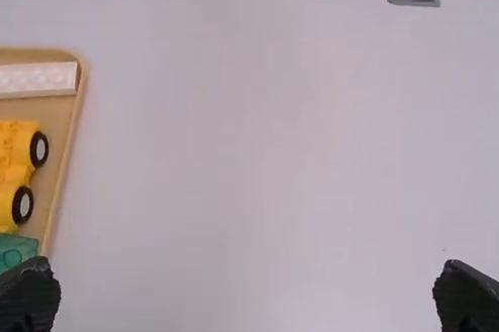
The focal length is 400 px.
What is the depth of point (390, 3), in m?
0.469
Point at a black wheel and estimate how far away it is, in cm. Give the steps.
Pixel: (24, 199)
Edge pixels: (23, 186), (23, 223)
Size in pixels = 223 - 186 = 37 px
Actual size ≈ 2.8 cm
Depth = focal length × actual size / size in pixels = 400 × 2.8 / 37 = 30.3 cm
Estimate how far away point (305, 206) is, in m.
0.328
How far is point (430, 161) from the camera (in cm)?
35.9
